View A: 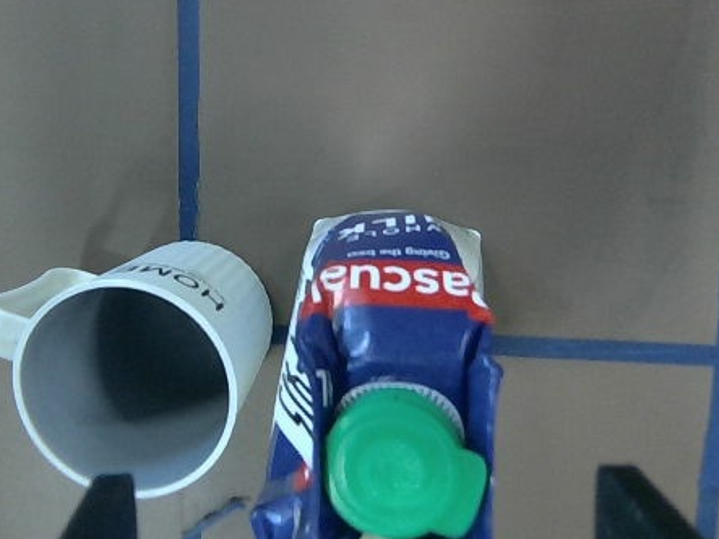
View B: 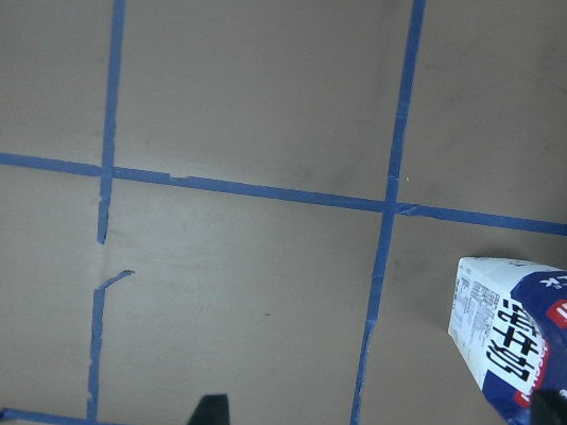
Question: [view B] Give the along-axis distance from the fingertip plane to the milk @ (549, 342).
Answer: 114 millimeters.

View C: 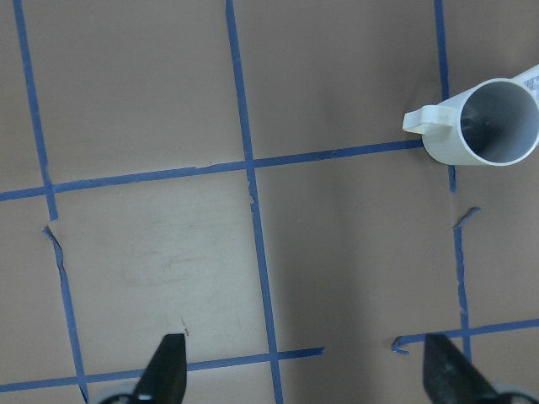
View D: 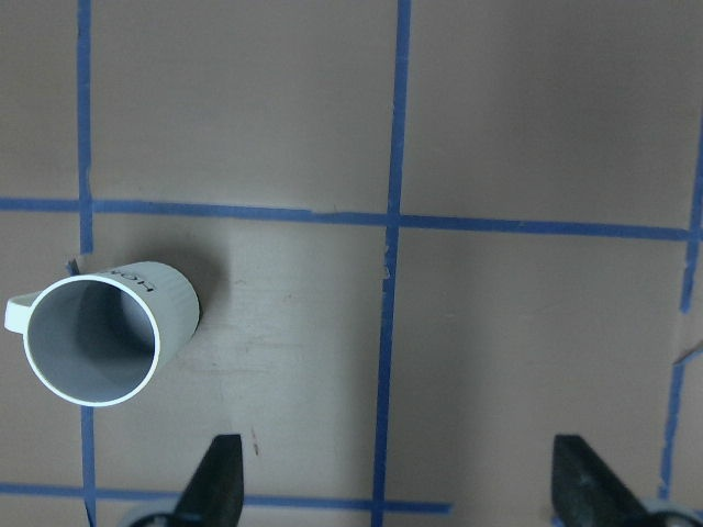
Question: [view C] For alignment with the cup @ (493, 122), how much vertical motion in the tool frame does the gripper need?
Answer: 116 millimeters up.

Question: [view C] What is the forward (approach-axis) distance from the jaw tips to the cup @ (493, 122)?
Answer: 294 millimeters.

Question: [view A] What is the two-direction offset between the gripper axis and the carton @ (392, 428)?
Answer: 7 millimeters to the right; 11 millimeters up.

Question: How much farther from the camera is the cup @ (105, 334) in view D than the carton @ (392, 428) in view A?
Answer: 232 millimeters.

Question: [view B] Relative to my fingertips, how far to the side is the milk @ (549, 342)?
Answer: 105 millimeters to the right.

